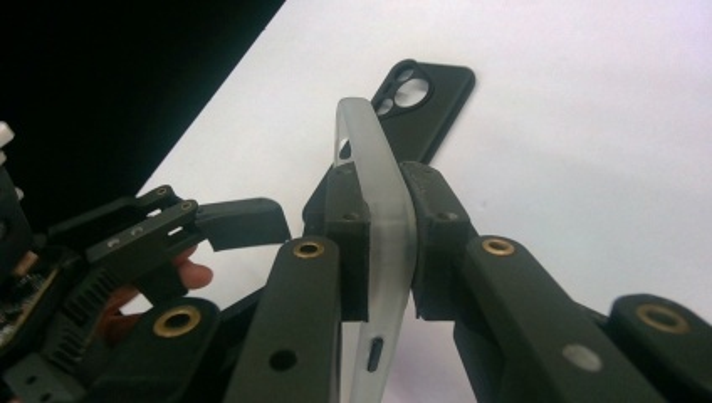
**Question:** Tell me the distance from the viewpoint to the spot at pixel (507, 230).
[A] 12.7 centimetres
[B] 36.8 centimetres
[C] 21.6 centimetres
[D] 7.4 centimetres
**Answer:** C

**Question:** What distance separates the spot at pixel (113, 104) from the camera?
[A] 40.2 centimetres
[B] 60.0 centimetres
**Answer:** B

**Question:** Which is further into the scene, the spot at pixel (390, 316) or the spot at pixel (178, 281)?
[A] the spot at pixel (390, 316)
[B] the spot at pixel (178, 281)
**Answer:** B

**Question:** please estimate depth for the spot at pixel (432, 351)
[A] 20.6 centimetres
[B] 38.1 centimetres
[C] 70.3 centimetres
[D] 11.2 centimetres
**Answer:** A

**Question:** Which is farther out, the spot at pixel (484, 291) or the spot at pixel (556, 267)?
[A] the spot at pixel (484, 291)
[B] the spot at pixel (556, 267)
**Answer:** B

